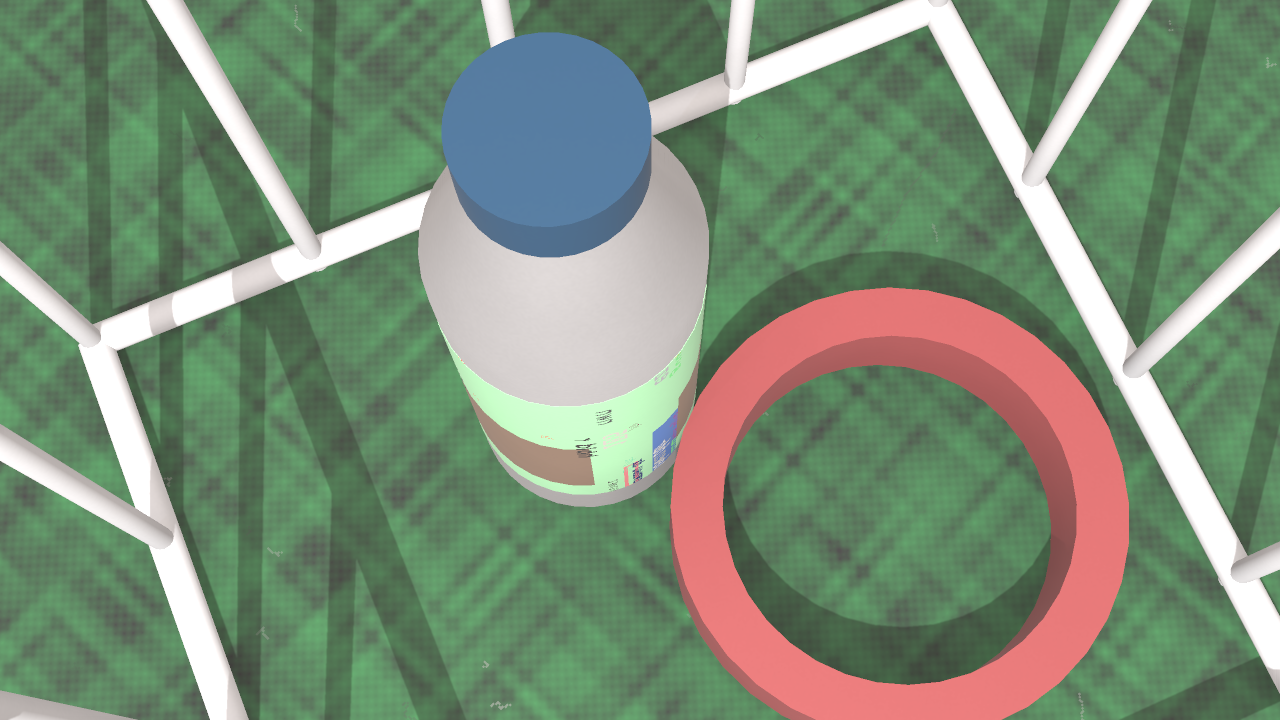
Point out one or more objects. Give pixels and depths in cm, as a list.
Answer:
- bottle (567, 268): 25.3 cm

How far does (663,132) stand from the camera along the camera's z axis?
0.41m

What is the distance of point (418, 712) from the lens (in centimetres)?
37.1

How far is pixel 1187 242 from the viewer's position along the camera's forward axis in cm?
39.9

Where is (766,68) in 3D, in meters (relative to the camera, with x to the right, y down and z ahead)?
(0.031, -0.070, 0.403)

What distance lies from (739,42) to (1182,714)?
7.07 inches

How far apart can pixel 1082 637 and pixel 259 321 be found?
200 millimetres

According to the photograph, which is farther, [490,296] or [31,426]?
[31,426]

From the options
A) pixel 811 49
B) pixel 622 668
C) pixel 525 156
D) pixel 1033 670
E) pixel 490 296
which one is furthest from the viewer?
pixel 811 49

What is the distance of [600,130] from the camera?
0.24m

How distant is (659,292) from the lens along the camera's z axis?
0.883ft

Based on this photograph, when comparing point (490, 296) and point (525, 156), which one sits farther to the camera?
point (490, 296)

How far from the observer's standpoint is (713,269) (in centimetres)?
39.8

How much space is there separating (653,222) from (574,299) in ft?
0.06

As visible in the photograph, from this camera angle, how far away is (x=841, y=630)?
0.38 meters

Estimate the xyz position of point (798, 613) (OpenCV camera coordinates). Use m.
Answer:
(0.036, 0.057, 0.376)

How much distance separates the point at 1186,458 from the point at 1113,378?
0.03 meters

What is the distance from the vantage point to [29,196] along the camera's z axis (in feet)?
1.33
